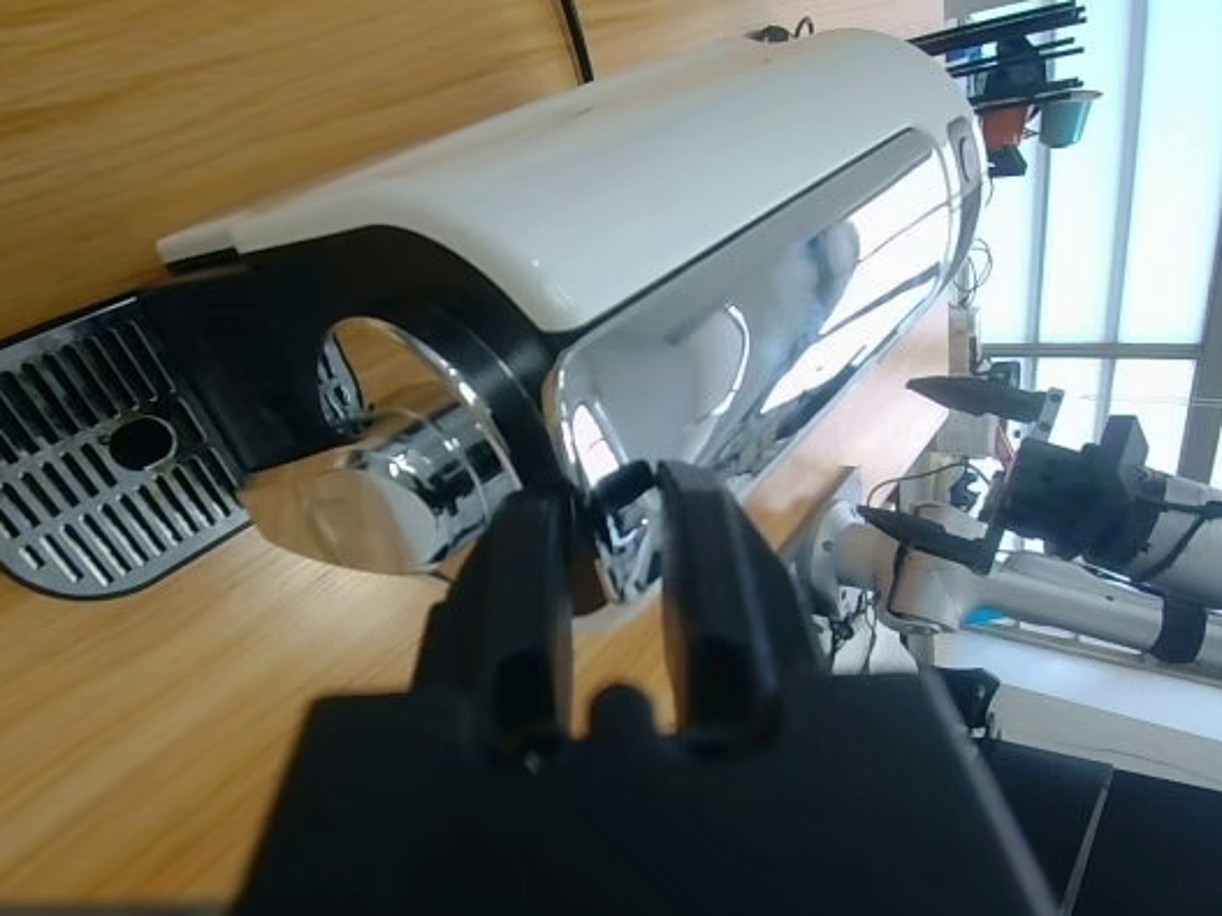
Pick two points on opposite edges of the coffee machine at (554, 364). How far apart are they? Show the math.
True size ~ 31.1 cm
Opposite edges: (2, 565), (976, 211)
Size in pixels = sqrt((976 - 2)**2 + (565 - 211)**2) = 1036 px
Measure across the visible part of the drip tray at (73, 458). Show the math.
True size ~ 8.4 cm
Opposite edges: (4, 343), (150, 583)
Size in pixels = sqrt((150 - 4)**2 + (583 - 343)**2) = 281 px
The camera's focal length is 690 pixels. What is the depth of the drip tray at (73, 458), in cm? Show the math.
Distance from the camera = focal length * true size / size in pixels = 690 * 8.4 / 281 = 20.6 cm
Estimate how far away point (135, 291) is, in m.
0.218
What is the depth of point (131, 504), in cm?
22.7
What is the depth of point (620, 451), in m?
0.120
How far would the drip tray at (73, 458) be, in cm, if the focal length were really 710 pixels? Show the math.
Distance from the camera = focal length * true size / size in pixels = 710 * 8.4 / 281 = 21.2 cm
